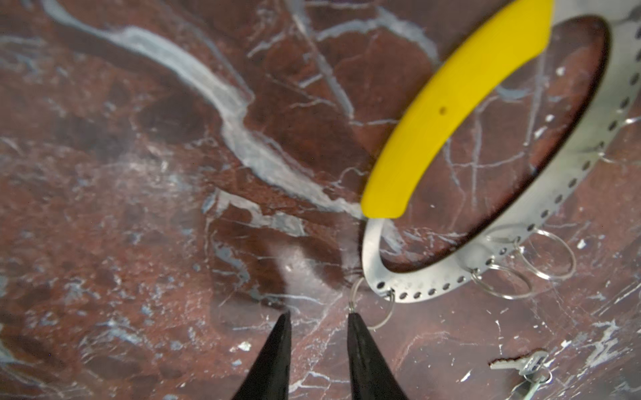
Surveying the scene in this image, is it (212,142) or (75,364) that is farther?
(75,364)

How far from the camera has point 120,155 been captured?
6.5cm

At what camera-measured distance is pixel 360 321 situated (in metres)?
0.086

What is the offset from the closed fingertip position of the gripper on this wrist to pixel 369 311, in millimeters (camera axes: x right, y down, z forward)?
(26, 3, 21)

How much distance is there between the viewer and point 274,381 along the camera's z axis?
0.064 metres

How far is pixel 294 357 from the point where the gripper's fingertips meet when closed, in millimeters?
39

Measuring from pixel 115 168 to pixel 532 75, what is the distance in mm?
141

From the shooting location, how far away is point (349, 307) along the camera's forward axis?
111mm

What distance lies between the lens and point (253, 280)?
9.3cm

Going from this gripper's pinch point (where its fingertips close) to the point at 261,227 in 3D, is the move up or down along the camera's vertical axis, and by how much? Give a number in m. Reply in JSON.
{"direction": "up", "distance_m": 0.041}

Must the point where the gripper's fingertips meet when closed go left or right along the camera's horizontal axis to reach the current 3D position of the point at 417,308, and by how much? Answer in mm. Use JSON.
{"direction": "right", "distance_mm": 54}

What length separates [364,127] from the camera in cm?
7.6

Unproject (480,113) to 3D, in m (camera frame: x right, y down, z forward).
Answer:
(0.059, -0.029, 0.082)

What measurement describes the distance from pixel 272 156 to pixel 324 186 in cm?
2.1

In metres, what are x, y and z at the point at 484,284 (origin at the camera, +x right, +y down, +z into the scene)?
(0.091, 0.044, 0.124)

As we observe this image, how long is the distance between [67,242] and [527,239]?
19.4cm

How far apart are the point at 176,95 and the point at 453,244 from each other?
12.2cm

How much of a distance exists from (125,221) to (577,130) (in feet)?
0.568

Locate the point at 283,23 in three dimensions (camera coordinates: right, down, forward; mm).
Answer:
(-10, -44, 60)

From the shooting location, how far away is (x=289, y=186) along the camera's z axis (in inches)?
3.12

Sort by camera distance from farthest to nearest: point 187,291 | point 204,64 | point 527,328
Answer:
point 527,328, point 187,291, point 204,64

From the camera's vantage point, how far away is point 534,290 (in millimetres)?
137

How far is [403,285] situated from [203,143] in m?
0.101

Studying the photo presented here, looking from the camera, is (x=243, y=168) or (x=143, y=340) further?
(x=143, y=340)

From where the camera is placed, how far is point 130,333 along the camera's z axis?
92mm

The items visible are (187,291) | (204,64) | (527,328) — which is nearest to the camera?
(204,64)
